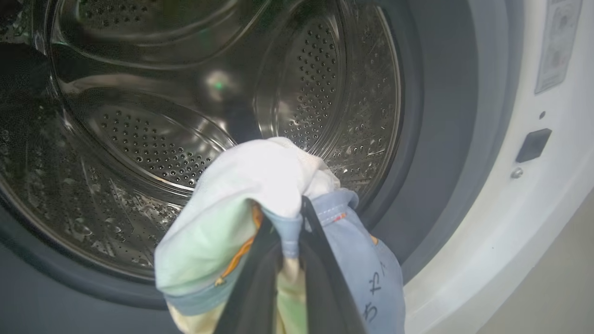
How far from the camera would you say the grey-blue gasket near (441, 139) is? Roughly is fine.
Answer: Approx. 0.15 metres
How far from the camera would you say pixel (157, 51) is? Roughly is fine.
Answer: Approx. 0.35 metres
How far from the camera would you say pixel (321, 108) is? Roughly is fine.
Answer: Approx. 0.48 metres
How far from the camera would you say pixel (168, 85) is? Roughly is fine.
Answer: Approx. 0.38 metres
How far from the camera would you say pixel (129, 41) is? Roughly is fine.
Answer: Approx. 0.33 metres
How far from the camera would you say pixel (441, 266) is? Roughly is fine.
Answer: Approx. 0.19 metres
